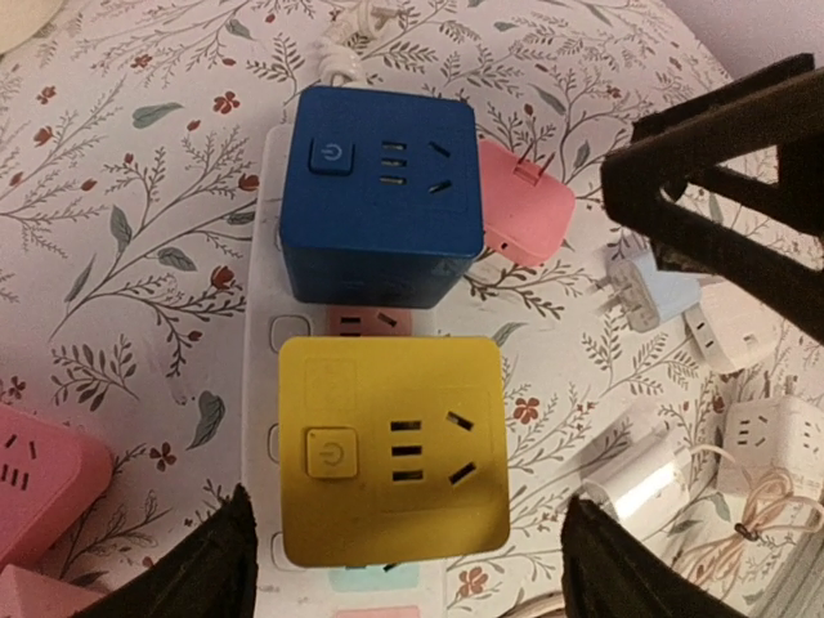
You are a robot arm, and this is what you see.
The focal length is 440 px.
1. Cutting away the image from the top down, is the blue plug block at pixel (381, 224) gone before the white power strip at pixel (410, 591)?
yes
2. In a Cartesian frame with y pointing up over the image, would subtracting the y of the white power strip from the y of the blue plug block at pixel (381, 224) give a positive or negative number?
positive
